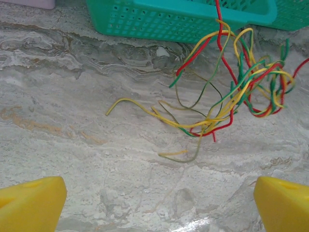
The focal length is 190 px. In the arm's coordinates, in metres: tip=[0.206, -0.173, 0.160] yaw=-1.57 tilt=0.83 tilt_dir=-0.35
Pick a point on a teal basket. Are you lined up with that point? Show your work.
Teal basket: at (154, 21)
Where the gripper would land if lowered vertically: (115, 183)
Error right in the image ≈ 0.026 m
Error up in the image ≈ 0.189 m
Image right, in the arm's axes = (cos(yaw), sin(yaw)) = (cos(-1.57), sin(-1.57)) = (0.001, -1.000)
Image up, in the arm's axes = (-sin(yaw), cos(yaw)) = (1.000, 0.001)
Move = error right × image right + error up × image up = 0.026 × (0.001, -1.000) + 0.189 × (1.000, 0.001) = (0.189, -0.026) m
Goal = tip + move = (0.206, -0.173) + (0.189, -0.026) = (0.395, -0.199) m
Length of the move = √(0.189² + (-0.026)²) = 0.191 m
Lined up (within 0.02 m)? 0.191 ≥ 0.02, so no
